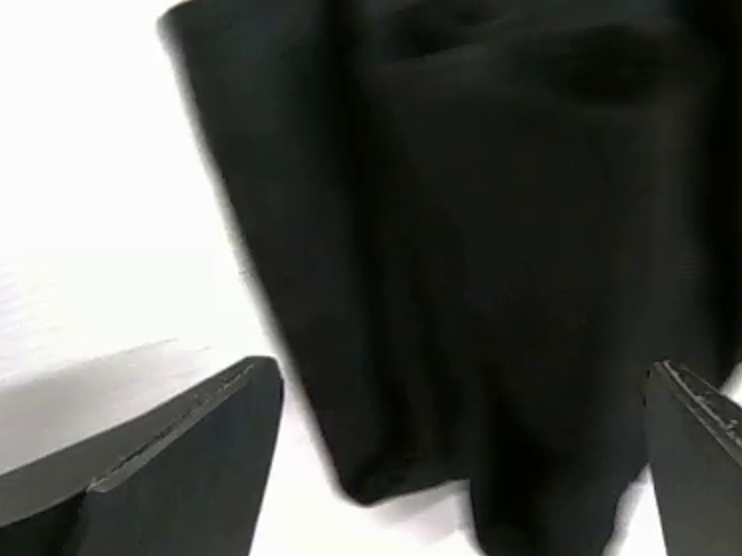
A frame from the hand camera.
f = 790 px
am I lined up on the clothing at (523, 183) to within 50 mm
yep
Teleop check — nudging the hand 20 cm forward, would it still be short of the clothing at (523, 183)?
nope
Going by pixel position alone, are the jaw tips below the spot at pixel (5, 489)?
nope
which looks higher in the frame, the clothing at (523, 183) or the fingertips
the clothing at (523, 183)
